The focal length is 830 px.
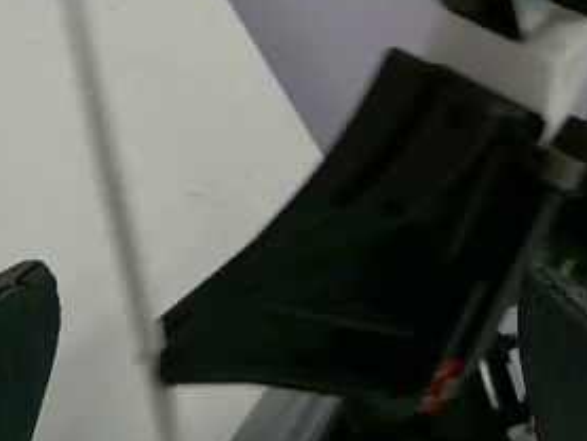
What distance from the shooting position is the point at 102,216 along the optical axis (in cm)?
53.5

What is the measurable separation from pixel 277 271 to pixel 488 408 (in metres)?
0.38

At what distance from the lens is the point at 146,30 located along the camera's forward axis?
0.67m

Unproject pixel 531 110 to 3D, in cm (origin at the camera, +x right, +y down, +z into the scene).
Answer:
(7.3, -3.4, 25.1)

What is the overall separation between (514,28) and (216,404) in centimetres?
37.2

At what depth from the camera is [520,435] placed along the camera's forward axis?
579 millimetres

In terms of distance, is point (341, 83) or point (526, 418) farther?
point (341, 83)

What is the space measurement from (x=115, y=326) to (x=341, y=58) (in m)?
0.45

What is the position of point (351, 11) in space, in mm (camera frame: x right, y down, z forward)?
(59, -213, 833)

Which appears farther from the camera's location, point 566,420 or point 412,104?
point 412,104

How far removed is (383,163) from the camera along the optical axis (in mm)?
256

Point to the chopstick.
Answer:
(129,285)

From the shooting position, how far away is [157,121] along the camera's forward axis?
627mm

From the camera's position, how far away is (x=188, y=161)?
25.21 inches

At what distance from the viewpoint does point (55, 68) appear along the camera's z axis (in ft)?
1.82

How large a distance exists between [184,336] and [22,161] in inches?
11.93

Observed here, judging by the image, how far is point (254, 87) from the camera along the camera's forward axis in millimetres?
780
